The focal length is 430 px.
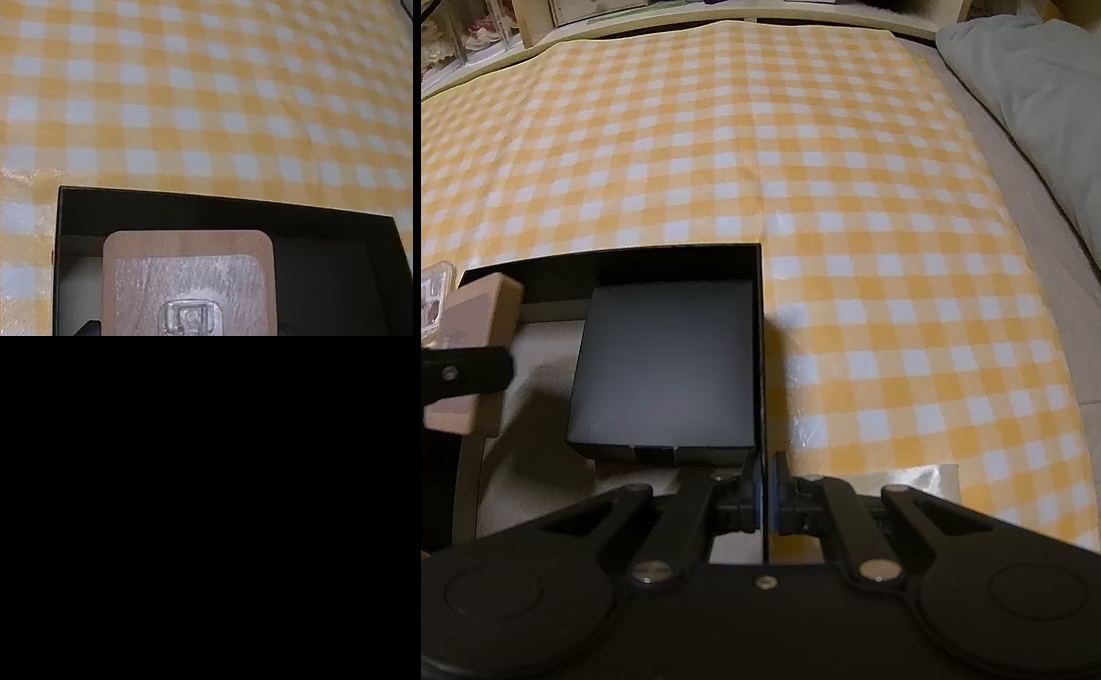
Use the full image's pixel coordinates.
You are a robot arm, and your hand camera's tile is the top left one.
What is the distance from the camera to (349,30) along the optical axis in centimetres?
47.6

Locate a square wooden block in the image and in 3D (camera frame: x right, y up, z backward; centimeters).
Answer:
(188, 329), at (-0.5, -4.6, -11.8)

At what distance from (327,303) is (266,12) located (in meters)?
0.306

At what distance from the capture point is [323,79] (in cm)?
40.0

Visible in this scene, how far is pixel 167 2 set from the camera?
37.4cm

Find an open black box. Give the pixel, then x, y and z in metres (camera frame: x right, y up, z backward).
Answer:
(226, 203), at (0.010, -0.017, -0.211)

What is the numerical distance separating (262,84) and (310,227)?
0.164 m

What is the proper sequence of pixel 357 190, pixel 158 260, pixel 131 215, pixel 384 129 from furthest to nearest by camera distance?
pixel 384 129 > pixel 357 190 > pixel 131 215 > pixel 158 260

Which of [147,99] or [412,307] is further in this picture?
[147,99]

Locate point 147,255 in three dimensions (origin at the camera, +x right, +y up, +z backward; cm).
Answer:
(-1.8, -2.6, -12.6)

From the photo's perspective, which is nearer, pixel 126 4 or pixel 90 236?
pixel 90 236

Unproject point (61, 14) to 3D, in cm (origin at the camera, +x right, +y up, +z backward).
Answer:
(-11.4, 12.7, -32.0)

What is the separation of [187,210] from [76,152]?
0.095 meters

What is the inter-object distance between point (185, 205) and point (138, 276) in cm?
8.5

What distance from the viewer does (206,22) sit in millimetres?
377

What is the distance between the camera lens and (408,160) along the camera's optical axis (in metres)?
0.396

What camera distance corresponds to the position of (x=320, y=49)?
0.424m

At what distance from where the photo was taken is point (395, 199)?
1.169 feet

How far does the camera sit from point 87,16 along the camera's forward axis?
329 mm
